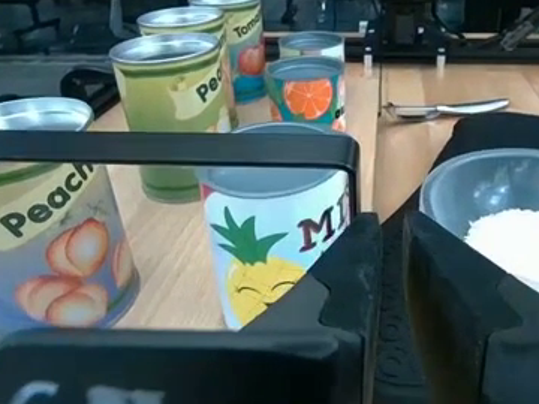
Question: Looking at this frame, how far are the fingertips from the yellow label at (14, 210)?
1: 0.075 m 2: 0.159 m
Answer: 2

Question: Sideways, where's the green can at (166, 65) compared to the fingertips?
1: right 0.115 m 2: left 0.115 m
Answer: 2

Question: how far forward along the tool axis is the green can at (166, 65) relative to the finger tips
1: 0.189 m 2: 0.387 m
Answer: 1

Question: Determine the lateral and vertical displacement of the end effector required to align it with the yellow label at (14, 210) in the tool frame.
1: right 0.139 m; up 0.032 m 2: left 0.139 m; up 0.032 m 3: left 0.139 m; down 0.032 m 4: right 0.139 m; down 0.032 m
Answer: 3

